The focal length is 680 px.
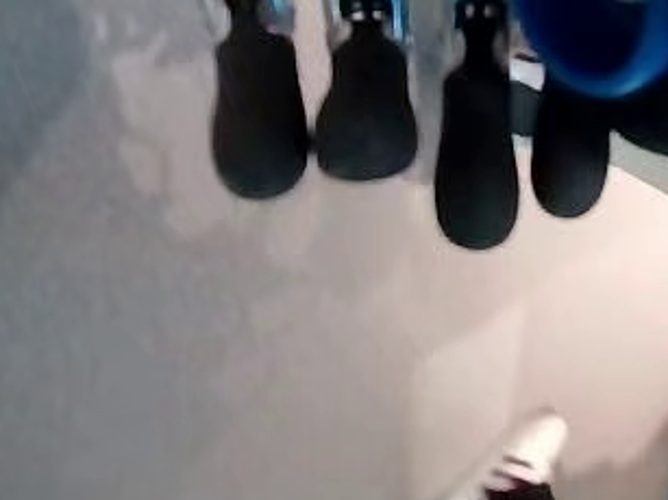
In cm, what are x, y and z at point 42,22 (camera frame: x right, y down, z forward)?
(-19.3, -15.4, 50.0)

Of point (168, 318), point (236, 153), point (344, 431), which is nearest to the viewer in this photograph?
point (236, 153)

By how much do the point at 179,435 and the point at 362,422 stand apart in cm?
24.5

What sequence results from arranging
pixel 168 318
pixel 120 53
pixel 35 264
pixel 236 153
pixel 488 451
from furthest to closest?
pixel 488 451 > pixel 168 318 > pixel 35 264 > pixel 120 53 > pixel 236 153

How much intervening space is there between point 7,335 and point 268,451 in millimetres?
336

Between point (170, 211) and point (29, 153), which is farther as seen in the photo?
point (170, 211)

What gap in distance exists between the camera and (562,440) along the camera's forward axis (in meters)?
1.23

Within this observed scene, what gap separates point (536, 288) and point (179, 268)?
0.52 m

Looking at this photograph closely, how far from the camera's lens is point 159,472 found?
0.76 m

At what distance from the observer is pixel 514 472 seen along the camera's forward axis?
1.11 metres

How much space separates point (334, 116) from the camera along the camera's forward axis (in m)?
0.12

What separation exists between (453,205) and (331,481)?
0.86 meters

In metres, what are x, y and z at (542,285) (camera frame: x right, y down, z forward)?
(0.299, 0.050, 0.946)

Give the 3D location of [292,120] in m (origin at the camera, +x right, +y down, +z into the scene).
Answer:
(-0.007, -0.022, 0.117)

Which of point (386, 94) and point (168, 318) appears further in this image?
point (168, 318)

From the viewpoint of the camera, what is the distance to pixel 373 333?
816mm

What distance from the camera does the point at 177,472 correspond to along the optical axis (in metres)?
0.77

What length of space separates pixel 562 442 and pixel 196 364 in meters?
0.81

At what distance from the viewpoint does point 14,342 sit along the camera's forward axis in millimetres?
610

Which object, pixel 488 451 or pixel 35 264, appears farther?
pixel 488 451

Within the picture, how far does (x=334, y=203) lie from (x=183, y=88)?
18.9 centimetres

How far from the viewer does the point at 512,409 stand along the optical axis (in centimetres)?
107.6

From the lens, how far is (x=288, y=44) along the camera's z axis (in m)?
0.12
